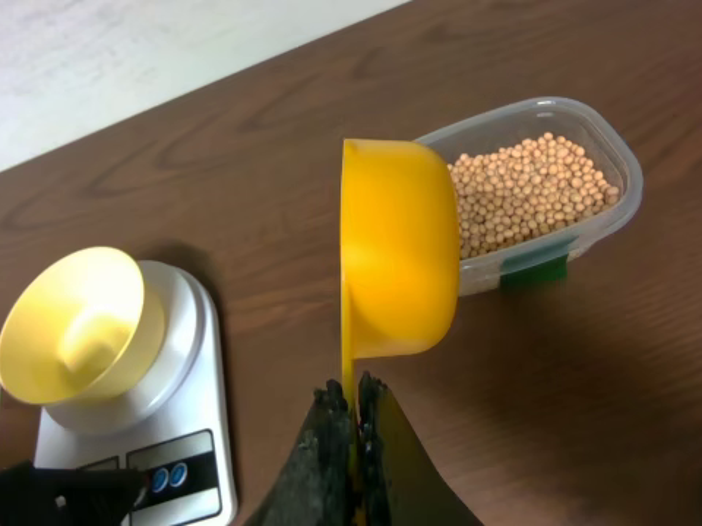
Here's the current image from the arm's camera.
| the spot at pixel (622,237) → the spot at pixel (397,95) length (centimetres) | 25.4 |
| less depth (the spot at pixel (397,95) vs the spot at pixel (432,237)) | spot at pixel (432,237) |
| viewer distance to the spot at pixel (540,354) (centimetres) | 31.6 |
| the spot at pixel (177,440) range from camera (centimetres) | 32.5 |
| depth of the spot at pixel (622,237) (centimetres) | 34.3 |
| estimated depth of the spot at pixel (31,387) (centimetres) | 31.5 |
